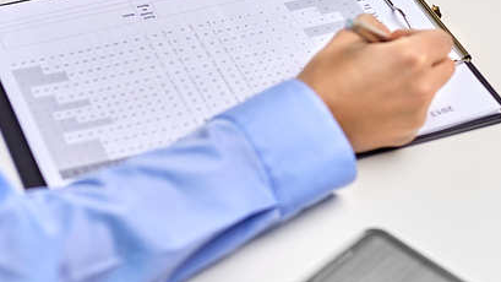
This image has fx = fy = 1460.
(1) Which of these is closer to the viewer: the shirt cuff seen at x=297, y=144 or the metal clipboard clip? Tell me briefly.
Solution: The shirt cuff, by the look of it.
